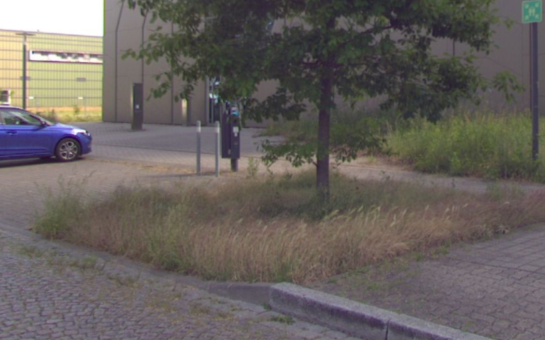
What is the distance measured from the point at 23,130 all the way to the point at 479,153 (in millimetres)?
11064

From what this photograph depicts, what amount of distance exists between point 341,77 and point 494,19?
195 cm

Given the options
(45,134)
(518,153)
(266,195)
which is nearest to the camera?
(266,195)

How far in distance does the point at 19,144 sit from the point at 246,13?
433 inches

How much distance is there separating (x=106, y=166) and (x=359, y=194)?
945cm

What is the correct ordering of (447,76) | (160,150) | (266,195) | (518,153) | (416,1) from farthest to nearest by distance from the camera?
(160,150) → (518,153) → (266,195) → (447,76) → (416,1)

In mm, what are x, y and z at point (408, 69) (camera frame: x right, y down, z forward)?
(1632, -1164, 7813)

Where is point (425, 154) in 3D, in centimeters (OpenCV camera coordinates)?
(335, -31, 1439)

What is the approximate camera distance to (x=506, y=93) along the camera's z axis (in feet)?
28.2

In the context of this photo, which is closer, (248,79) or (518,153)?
(248,79)

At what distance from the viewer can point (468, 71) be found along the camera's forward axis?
28.3ft

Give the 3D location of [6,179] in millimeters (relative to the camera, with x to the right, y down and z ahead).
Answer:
(-5528, 143, 15005)

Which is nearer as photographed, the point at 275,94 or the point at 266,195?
the point at 275,94

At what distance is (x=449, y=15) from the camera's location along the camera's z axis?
690cm

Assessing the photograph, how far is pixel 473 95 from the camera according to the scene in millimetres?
8834

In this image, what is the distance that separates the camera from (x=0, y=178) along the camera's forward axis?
15.1m

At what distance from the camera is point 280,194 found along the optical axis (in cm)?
901

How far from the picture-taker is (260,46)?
8296 mm

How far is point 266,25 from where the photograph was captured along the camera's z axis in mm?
9308

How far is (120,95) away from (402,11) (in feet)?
105

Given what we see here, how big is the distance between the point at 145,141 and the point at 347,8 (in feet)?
59.7

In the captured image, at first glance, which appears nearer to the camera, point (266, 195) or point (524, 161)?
point (266, 195)

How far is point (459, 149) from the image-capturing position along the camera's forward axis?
13.2 m
